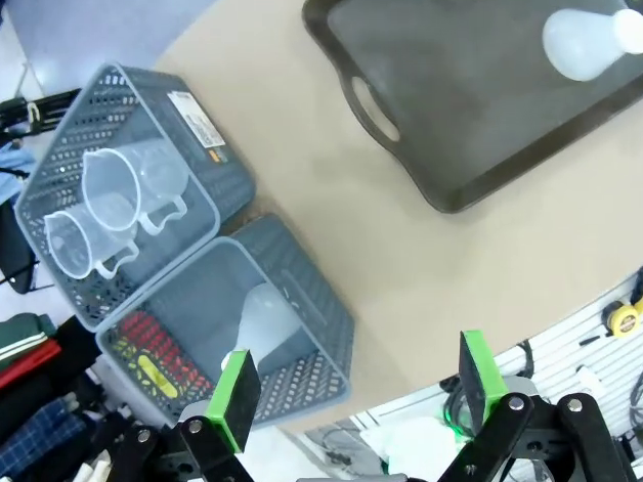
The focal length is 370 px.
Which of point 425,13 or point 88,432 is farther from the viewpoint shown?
point 88,432

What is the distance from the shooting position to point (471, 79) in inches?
14.11

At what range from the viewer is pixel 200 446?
86mm

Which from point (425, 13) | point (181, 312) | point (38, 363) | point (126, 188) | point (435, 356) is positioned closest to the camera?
point (425, 13)

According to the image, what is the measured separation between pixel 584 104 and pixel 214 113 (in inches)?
17.68

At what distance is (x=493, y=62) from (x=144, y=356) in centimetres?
61.2

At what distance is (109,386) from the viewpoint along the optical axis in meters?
2.118

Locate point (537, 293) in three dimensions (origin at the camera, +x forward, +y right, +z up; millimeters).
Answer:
(430, 283, -68)

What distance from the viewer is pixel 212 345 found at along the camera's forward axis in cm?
56.1

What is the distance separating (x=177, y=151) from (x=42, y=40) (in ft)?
6.554

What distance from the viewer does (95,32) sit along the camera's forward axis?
1317 millimetres

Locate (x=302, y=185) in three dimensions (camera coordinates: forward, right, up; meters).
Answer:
(0.447, -0.023, 0.067)

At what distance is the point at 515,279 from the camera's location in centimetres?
43.0

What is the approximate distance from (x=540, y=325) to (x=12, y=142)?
2229mm

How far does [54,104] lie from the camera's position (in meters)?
1.104

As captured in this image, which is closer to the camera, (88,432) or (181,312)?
(181,312)

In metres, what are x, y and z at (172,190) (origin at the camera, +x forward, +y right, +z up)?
(0.431, -0.183, 0.062)

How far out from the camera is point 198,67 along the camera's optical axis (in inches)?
16.47

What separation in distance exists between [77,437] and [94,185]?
1.221m

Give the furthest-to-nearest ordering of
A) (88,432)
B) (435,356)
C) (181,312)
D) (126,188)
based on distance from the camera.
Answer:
(88,432) → (181,312) → (435,356) → (126,188)

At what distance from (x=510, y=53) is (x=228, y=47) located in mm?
328

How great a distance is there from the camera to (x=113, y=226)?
38.9 cm

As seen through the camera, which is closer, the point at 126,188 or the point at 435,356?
the point at 126,188
